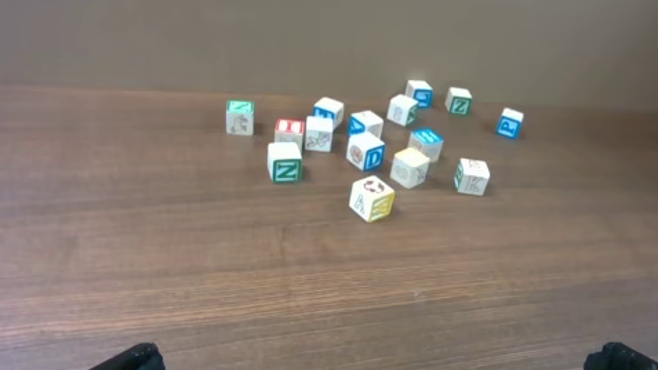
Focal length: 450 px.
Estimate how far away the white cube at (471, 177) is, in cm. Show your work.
Physical size: about 3.9 cm
Edge pixels: (469, 194), (474, 160)
Size in the image = sqrt((474 - 469)^2 + (194 - 160)^2) = 34 px
Distance = focal length * physical size / size in the image = 450 * 3.9 / 34 = 51.6 cm
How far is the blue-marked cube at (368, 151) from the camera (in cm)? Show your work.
Physical size: about 4.2 cm
Edge pixels: (346, 151), (384, 151)
Size in the image = 384 - 346 = 38 px
Distance = focal length * physical size / size in the image = 450 * 4.2 / 38 = 49.7 cm
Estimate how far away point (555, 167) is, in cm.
60.2
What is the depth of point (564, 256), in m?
0.455
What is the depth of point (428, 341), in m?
0.341
